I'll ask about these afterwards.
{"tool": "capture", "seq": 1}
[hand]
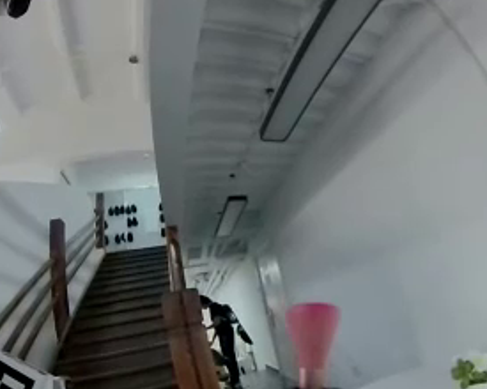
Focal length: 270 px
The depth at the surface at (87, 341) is 243cm.
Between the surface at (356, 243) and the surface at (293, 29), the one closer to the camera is the surface at (293, 29).
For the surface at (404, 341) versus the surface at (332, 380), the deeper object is the surface at (332, 380).
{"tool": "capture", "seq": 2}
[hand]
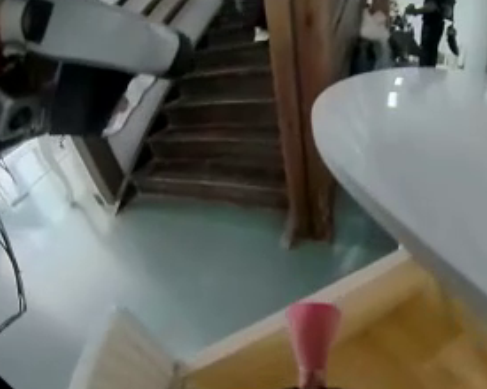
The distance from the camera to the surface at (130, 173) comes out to 180cm.
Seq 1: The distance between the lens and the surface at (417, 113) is 136cm.
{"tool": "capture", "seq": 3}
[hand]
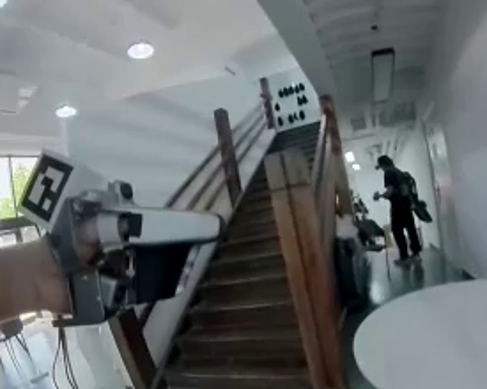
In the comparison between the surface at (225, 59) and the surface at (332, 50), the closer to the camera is the surface at (332, 50).
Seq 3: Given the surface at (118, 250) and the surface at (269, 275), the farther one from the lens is the surface at (269, 275).
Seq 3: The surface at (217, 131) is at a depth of 381cm.
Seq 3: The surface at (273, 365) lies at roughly 143cm from the camera.
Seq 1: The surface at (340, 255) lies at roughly 210cm from the camera.
